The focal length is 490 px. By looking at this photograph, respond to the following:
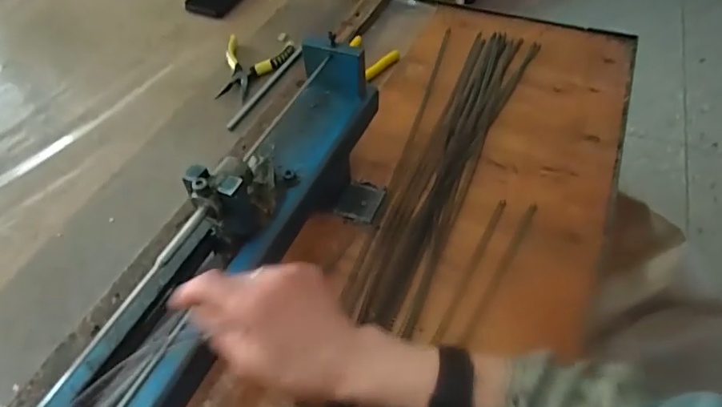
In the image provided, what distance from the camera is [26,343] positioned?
507 mm

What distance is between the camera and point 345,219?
1.821ft

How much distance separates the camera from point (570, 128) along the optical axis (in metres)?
0.649

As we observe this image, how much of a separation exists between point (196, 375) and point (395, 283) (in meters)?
0.205

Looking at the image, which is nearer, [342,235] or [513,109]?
[342,235]

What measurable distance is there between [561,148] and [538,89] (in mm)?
113

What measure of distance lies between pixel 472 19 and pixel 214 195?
602 mm

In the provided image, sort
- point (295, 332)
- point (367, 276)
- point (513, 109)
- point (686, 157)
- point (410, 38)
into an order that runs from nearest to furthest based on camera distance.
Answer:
point (295, 332) → point (367, 276) → point (513, 109) → point (410, 38) → point (686, 157)

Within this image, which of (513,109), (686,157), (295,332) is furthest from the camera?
(686,157)

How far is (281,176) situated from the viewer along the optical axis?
19.06 inches

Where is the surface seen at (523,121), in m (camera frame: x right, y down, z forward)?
(0.219, -0.110, 0.657)

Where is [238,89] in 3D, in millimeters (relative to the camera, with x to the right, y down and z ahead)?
(-180, -168, 721)

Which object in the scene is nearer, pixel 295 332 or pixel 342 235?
pixel 295 332

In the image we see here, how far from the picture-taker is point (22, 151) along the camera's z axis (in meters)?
0.654

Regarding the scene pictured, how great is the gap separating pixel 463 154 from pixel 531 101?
15.2 centimetres

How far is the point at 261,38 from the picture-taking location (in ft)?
2.599

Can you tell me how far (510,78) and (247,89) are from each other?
15.06 inches

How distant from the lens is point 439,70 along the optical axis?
0.712 meters

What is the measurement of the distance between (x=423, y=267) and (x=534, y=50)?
17.06 inches

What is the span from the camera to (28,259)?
53.7 centimetres

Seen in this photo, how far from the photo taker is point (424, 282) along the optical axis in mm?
496

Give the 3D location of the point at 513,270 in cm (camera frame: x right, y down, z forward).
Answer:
(15.9, 7.0, 51.0)

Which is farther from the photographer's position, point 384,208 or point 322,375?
point 384,208
